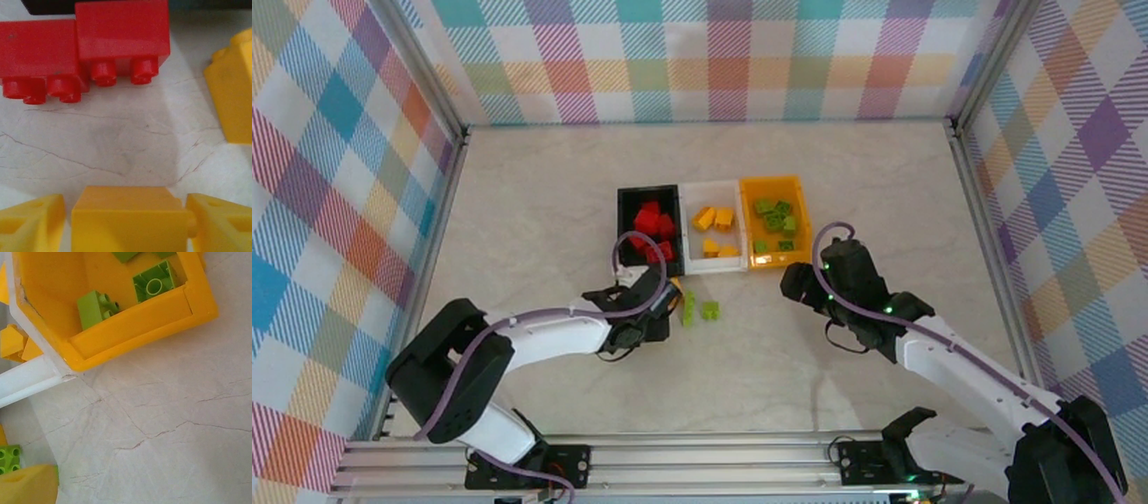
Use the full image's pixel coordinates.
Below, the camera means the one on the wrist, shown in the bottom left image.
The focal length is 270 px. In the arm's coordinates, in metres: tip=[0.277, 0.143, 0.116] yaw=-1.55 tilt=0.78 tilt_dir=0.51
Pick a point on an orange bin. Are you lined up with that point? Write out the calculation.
Orange bin: at (144, 325)
Going straight down, the gripper lands at: (222, 454)
Offset right in the picture ≈ -0.039 m
Offset up in the picture ≈ 0.089 m
Picture right, in the arm's axes = (cos(yaw), sin(yaw)) = (cos(-1.55), sin(-1.55)) = (0.021, -1.000)
Picture up, in the arm's axes = (-sin(yaw), cos(yaw)) = (1.000, 0.021)
Move = offset right × picture right + offset up × picture up = -0.039 × (0.021, -1.000) + 0.089 × (1.000, 0.021) = (0.088, 0.041) m
New position = tip + move = (0.277, 0.143) + (0.088, 0.041) = (0.365, 0.184) m
Distance to move = √(0.088² + 0.041²) = 0.097 m
Lined up (within 0.02 m)? 0.097 ≥ 0.02, so no
